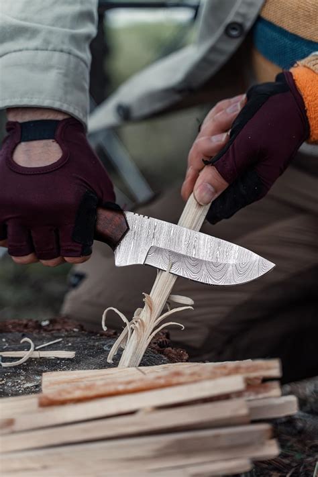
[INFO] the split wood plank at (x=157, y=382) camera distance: 59.6 cm
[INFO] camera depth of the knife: 75.2 cm
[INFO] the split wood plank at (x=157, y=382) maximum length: 16.2 cm
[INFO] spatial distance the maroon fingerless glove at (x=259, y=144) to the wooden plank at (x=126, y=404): 28.9 cm
